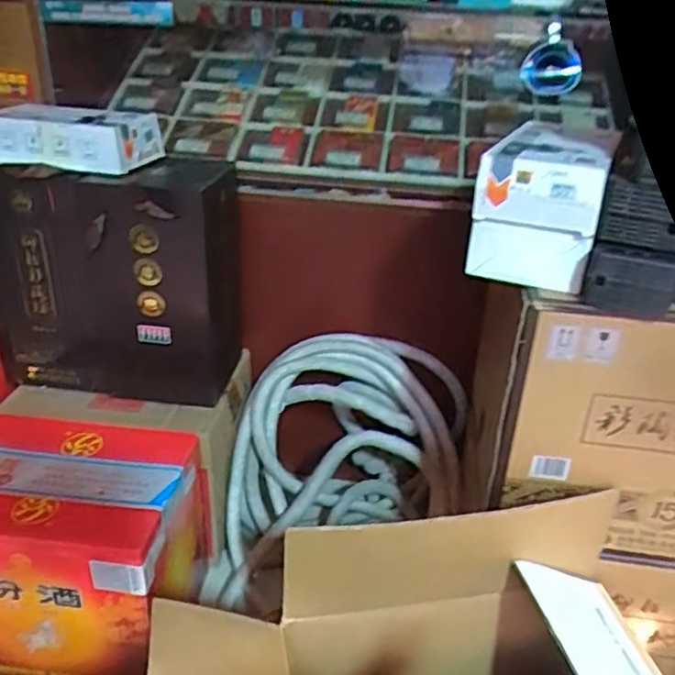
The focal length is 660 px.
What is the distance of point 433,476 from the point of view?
1101 mm

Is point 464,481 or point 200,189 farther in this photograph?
point 464,481

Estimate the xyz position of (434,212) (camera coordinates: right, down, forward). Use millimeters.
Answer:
(160, -207, 1081)

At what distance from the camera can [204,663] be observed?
60.9 centimetres

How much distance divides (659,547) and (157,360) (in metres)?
0.745

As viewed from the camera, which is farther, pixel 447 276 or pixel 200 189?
pixel 447 276

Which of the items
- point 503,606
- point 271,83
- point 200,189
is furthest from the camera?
point 271,83

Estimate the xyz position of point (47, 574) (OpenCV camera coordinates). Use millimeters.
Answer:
(-363, 296, 819)

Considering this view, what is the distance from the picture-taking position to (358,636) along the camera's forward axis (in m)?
0.741

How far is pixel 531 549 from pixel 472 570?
69 mm

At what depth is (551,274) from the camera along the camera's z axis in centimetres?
66.2

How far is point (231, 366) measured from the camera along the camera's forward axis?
3.674ft

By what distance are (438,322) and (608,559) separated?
569mm

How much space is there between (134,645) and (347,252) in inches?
27.92

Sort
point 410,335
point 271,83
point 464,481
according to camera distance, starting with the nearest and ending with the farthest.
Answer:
point 464,481
point 271,83
point 410,335

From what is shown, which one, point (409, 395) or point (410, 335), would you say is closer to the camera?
point (409, 395)

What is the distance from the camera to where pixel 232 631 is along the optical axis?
64.6 centimetres

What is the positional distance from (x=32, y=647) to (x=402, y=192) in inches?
33.78

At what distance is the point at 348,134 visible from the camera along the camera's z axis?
110.3 cm

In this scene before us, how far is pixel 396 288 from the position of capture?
4.034 ft

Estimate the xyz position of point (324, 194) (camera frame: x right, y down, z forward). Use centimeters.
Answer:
(-2.2, -23.4, 107.5)

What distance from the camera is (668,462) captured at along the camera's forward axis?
709 mm

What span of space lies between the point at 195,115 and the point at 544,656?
970 millimetres
